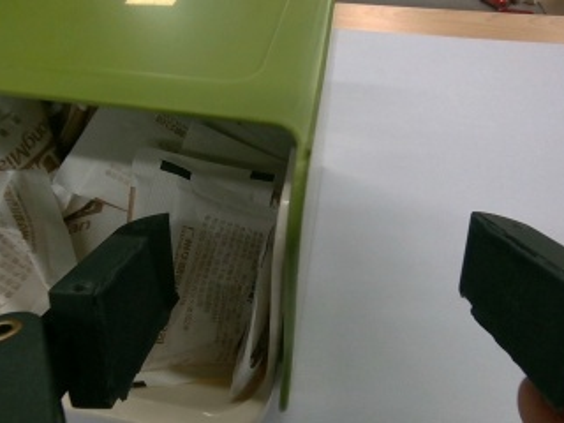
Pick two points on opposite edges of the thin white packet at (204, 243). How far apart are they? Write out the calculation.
Actual size ~ 6.3 cm
Opposite edges: (204, 163), (204, 376)
Size in the image = 376 - 163 = 213 px
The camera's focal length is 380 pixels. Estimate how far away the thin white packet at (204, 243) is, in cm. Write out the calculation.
Distance = focal length * actual size / size in the image = 380 * 6.3 / 213 = 11.2 cm
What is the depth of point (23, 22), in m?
0.086
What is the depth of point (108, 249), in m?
0.075
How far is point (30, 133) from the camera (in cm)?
15.0
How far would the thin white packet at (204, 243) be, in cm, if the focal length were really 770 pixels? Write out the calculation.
Distance = focal length * actual size / size in the image = 770 * 6.3 / 213 = 22.8 cm
